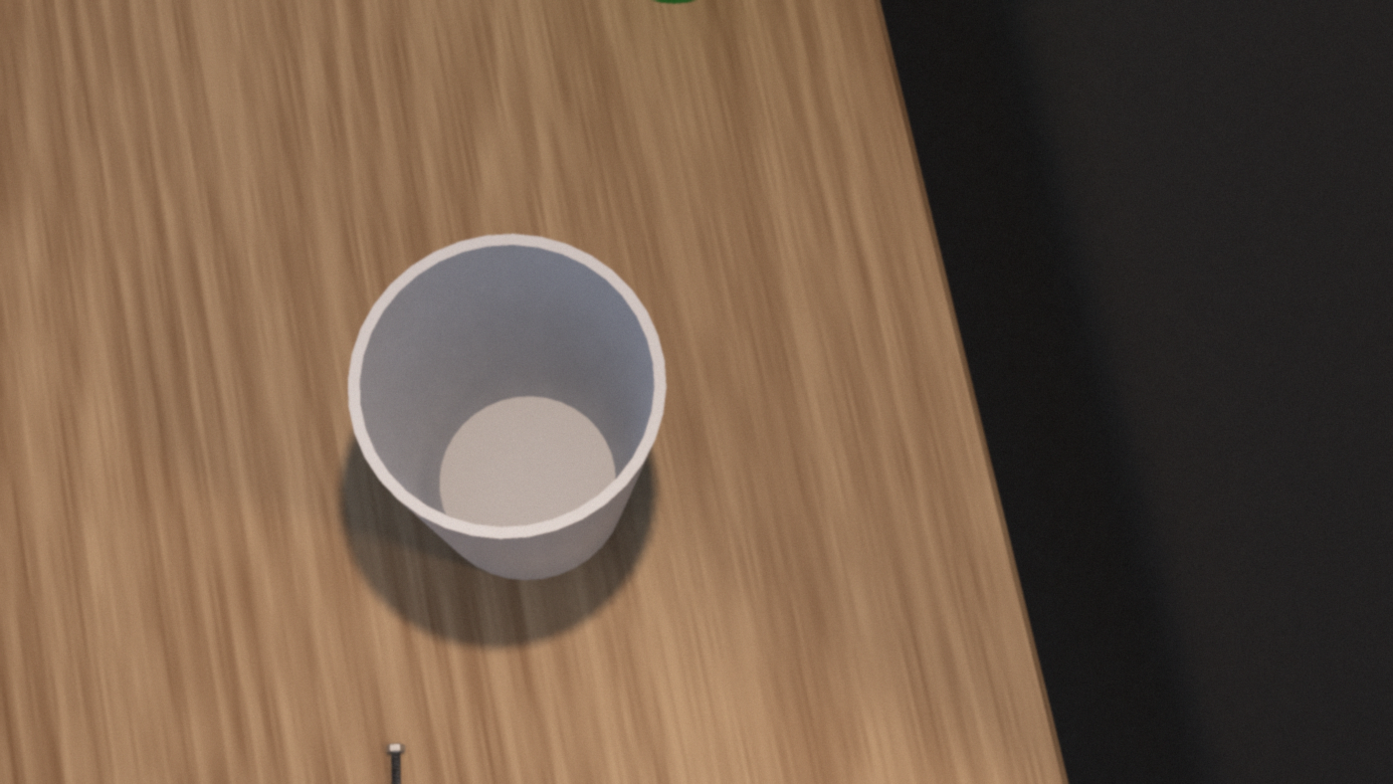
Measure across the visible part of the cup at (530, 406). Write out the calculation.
Physical span ≈ 8.4 cm
Endpoints: (391, 283), (629, 495)
Span in the image = √((629 − 391)² + (495 − 283)²) = 319 px
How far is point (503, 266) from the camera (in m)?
0.74
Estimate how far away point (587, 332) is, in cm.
76.4
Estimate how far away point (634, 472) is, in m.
0.71
